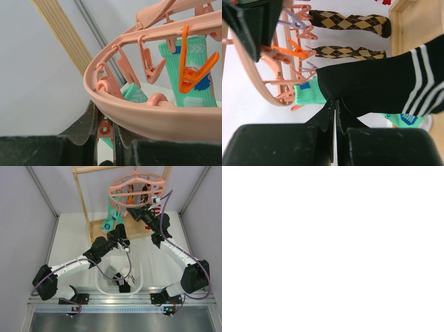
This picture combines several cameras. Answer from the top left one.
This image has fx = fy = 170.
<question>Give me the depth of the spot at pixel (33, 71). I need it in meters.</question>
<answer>0.721 meters</answer>
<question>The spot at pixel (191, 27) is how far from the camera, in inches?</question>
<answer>6.1 inches</answer>
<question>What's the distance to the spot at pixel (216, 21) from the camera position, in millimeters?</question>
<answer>139 millimeters</answer>
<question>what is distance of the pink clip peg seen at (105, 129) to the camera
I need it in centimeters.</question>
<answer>13.0 centimeters</answer>
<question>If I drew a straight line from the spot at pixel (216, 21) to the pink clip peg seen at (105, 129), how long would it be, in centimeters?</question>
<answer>12.5 centimeters</answer>
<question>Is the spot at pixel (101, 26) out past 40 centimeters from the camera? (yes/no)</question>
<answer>yes</answer>
